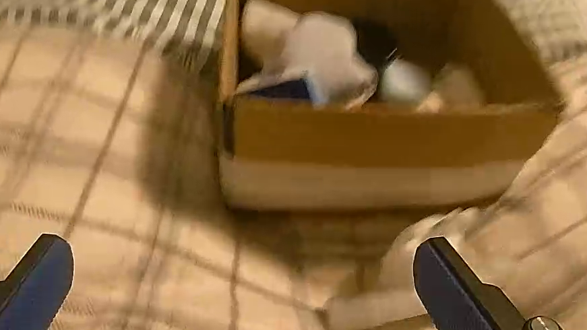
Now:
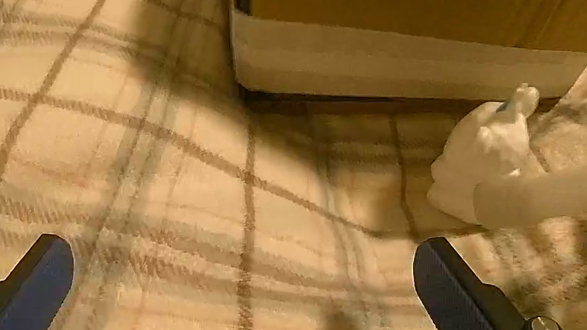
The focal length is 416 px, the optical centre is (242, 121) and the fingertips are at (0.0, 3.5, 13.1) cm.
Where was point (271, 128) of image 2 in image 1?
[252, 236]
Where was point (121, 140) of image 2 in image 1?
[140, 254]
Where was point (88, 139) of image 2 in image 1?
[115, 253]
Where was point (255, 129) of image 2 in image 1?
[240, 238]
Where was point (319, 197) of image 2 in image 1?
[288, 291]
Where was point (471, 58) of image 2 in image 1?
[415, 179]
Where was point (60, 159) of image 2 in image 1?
[95, 267]
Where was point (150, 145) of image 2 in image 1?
[162, 257]
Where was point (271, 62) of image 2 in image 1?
[252, 190]
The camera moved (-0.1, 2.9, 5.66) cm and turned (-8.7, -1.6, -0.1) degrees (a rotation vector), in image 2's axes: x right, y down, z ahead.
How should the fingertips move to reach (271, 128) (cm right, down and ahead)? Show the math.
Match in image 1: (252, 236)
Lens distortion: too large to triangulate
Depth: about 20.4 cm
Right of the camera = (x - centre x) * depth / focal length = (271 - 242) * 20.4 / 416 = 1.4 cm
Down from the camera = (y - centre y) * depth / focal length = (128 - 121) * 20.4 / 416 = 0.3 cm
Offset = (right, down, depth) - fingertips = (1.4, 0.3, 20.4) - (0.0, 3.5, 13.1) = (1.4, -3.2, 7.3) cm
Between the fingers? no
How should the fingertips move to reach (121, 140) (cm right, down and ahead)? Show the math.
Match in image 1: (140, 254)
Lens distortion: too large to triangulate
Depth: about 14.9 cm
Right of the camera: about -4.5 cm
Down from the camera: about 0.7 cm
Offset = (right, down, depth) - fingertips = (-4.5, 0.7, 14.9) - (0.0, 3.5, 13.1) = (-4.5, -2.8, 1.8) cm
Between the fingers? no
